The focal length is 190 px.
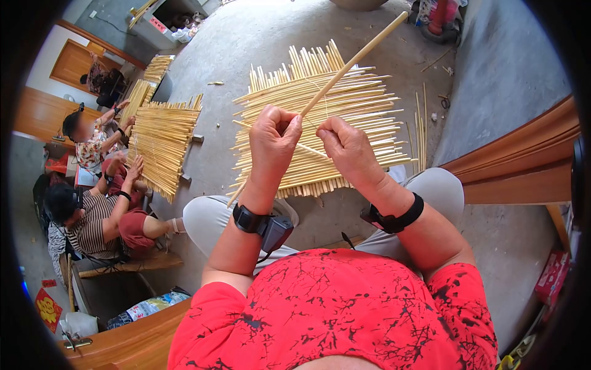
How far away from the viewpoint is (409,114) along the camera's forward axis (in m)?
0.713

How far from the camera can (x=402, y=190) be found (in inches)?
9.37

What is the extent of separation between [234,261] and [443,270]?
1.131 ft

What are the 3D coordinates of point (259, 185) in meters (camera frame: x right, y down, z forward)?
(-0.053, 0.004, 0.263)

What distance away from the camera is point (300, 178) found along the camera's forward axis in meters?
0.560

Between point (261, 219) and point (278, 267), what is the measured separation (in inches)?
3.06

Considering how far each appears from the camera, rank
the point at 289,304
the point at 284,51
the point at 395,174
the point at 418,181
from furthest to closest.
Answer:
the point at 284,51
the point at 395,174
the point at 418,181
the point at 289,304

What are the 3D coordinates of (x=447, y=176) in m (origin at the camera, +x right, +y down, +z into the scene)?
(0.284, -0.012, 0.273)

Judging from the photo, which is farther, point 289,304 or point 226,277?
point 226,277

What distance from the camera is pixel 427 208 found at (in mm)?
235

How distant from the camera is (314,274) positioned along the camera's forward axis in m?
0.233

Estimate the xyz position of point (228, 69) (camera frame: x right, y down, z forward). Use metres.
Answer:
(-0.450, -0.745, 1.027)

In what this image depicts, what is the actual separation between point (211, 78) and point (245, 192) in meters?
1.187

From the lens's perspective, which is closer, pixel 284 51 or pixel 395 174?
pixel 395 174

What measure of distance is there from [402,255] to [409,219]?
0.124 m

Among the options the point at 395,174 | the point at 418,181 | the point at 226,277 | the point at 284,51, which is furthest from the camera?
the point at 284,51

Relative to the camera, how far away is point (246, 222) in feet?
0.909

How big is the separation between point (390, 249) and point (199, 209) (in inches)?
17.16

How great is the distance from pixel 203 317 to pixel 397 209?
0.291 m

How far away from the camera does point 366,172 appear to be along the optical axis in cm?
23.5

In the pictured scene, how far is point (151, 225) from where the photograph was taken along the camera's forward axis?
683 mm

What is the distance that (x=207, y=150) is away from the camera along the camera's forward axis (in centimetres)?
99.5
